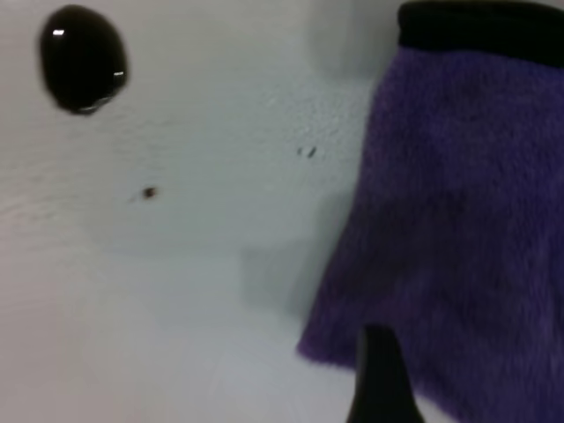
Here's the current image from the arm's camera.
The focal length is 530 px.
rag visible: Yes.
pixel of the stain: [84, 56]
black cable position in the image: No black cable in this image.
